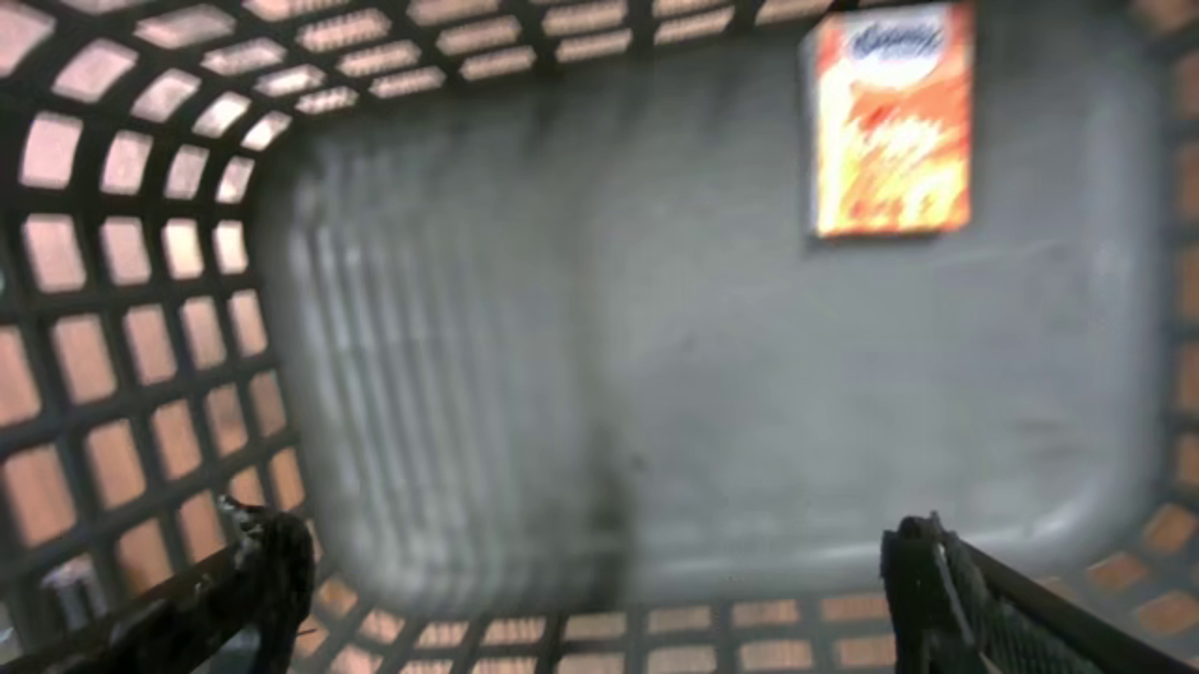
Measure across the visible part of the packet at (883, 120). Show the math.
Real span ≈ 5.4 cm
Edge pixels: (811, 123), (972, 117)
Apparent span = √((972 - 811)² + (123 - 117)²) = 161 px
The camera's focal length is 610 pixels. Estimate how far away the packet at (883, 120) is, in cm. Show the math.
Distance from the camera = focal length × real span / apparent span = 610 × 5.4 / 161 = 20.5 cm
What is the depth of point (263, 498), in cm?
25.1
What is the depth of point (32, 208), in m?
0.175
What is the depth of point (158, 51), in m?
0.174
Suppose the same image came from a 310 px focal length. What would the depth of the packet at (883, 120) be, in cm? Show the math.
Distance from the camera = focal length × real span / apparent span = 310 × 5.4 / 161 = 10.4 cm
